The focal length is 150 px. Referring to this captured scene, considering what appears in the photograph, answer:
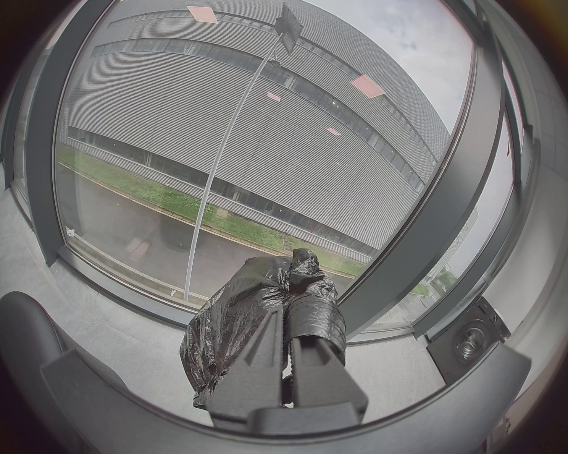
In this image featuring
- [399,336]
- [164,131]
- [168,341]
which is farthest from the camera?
[399,336]

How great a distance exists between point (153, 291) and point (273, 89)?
85.4cm

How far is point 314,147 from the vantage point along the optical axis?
35.1cm

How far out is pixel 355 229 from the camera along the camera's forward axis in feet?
1.59

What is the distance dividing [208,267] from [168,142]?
1.326ft

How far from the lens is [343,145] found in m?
0.35

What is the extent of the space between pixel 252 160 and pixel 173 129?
22.0 centimetres

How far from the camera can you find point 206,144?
0.32 m

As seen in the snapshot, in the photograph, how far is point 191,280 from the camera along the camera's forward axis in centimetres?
51.1

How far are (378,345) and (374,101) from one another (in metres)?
1.49

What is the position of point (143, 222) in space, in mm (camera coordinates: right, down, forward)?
(-445, -18, 380)

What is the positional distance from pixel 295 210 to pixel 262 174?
13.3cm

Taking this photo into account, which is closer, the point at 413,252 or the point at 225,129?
the point at 225,129

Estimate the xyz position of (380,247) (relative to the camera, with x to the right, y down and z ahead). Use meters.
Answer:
(0.377, 0.076, 0.539)

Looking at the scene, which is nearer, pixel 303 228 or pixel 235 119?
pixel 235 119

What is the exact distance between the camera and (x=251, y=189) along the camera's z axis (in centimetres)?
38.5

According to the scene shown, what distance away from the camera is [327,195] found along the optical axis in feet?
1.36

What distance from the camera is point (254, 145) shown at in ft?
1.10

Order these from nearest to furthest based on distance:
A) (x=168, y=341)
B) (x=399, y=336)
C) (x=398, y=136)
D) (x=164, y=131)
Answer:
(x=164, y=131), (x=398, y=136), (x=168, y=341), (x=399, y=336)

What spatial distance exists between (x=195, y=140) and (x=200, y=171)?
78 millimetres

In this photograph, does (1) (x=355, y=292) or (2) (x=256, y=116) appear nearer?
(2) (x=256, y=116)

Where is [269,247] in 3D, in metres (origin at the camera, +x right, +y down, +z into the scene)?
(-0.045, 0.061, 0.478)

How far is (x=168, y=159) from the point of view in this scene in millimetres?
315
